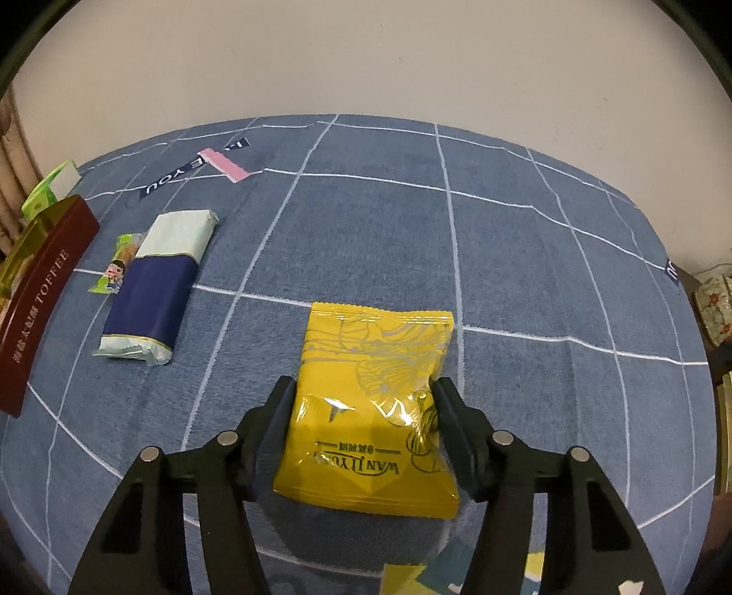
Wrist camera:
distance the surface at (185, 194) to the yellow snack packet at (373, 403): 24.8 cm
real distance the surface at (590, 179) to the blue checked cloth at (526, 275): 28.0 cm
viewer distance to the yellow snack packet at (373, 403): 10.4 cm
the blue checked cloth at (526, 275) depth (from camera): 16.4 cm
